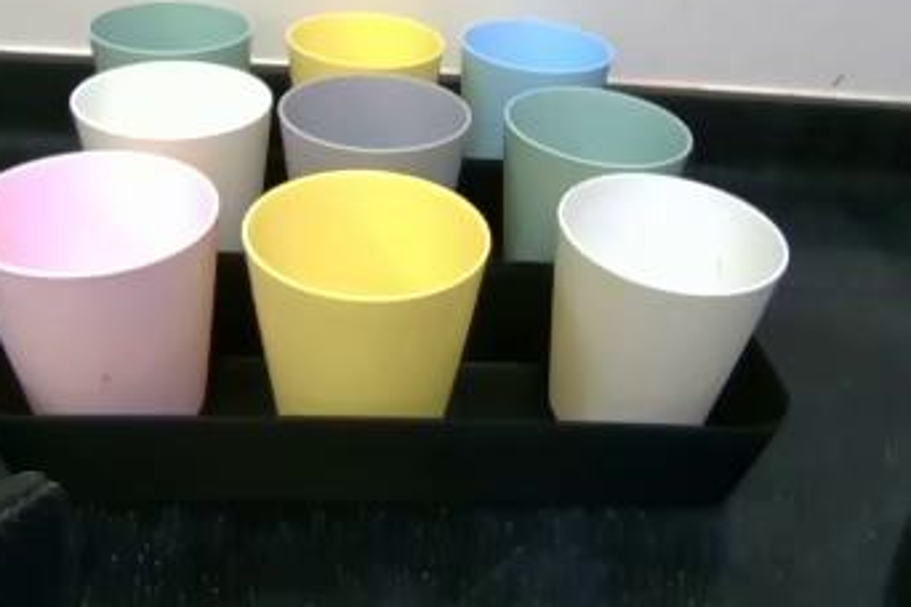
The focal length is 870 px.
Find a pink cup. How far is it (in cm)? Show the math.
Location: (89, 224)
Edge pixels: (86, 153), (86, 413)
Apparent size = 413 - 153 = 260 px
Real size ~ 8.3 cm
Depth = focal length * real size / apparent size = 870 * 8.3 / 260 = 27.8 cm
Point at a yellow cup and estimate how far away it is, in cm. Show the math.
Location: (366, 238)
Edge pixels: (362, 412), (367, 170)
Apparent size = sqrt((367 - 362)**2 + (412 - 170)**2) = 242 px
Real size ~ 8.0 cm
Depth = focal length * real size / apparent size = 870 * 8.0 / 242 = 28.8 cm
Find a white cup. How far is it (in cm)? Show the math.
Location: (675, 254)
Edge pixels: (663, 421), (675, 179)
Apparent size = sqrt((675 - 663)**2 + (421 - 179)**2) = 242 px
Real size ~ 8.3 cm
Depth = focal length * real size / apparent size = 870 * 8.3 / 242 = 29.8 cm
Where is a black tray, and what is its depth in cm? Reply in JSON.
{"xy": [491, 453], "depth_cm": 26.7}
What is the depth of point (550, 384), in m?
0.307
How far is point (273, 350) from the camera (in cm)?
26.6
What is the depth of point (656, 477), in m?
0.277
